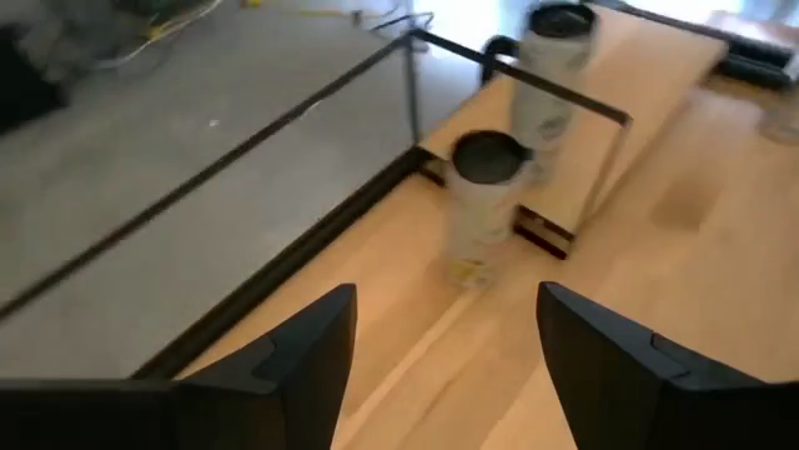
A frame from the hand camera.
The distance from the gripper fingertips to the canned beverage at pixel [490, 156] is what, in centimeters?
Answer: Distance is 19.6 centimetres.
